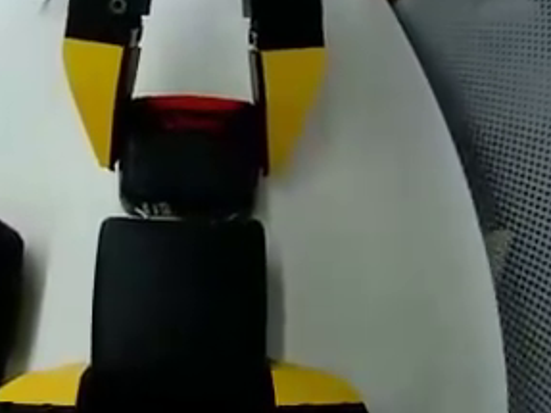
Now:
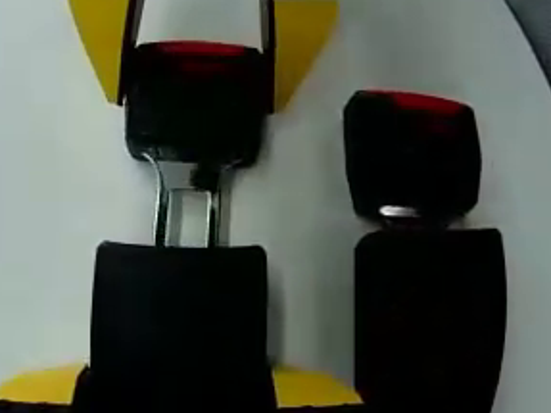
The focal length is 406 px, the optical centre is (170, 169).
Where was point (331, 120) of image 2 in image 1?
hidden
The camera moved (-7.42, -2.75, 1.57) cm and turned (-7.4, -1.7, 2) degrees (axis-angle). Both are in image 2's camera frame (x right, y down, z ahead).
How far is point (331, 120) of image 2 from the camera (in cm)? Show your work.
In image 1: hidden, so can't triangulate
Estimated depth ~ 16.0 cm
